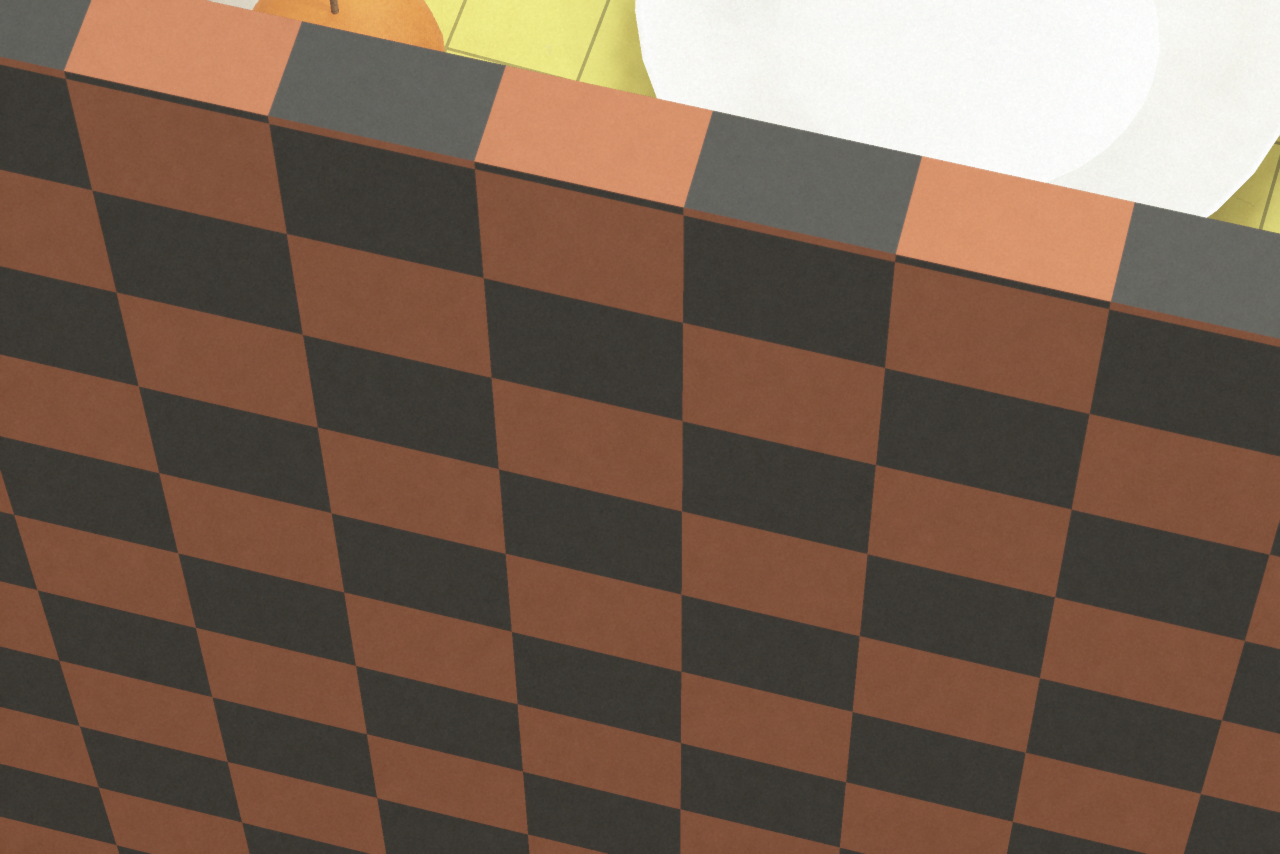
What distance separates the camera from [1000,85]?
1.335 metres

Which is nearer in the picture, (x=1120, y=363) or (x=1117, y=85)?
(x=1120, y=363)

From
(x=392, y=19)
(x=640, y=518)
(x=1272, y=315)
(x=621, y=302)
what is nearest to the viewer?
(x=1272, y=315)

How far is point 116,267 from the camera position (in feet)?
2.505

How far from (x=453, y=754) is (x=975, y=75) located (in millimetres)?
476

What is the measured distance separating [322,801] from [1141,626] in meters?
0.260

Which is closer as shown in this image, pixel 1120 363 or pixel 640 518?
pixel 1120 363

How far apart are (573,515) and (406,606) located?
71 millimetres

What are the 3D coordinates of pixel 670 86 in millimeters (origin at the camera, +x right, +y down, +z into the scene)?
(10, -109, 1314)

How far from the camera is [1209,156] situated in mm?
1306

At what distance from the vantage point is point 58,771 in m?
1.000

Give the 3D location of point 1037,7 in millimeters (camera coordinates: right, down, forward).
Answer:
(131, -138, 1349)

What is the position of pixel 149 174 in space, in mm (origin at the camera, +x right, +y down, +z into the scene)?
(-87, -45, 730)

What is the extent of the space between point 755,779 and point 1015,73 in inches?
19.37

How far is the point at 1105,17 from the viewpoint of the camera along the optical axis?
1347 millimetres

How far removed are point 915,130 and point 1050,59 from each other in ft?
0.172

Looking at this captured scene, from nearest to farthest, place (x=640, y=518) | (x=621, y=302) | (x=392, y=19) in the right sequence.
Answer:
(x=621, y=302), (x=640, y=518), (x=392, y=19)

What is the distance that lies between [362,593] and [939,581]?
0.138 meters

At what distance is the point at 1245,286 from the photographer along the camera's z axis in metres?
0.684

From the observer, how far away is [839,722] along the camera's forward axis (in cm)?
85.7

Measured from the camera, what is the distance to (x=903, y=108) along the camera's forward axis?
1331 millimetres

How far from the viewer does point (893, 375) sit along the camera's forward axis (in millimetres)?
723
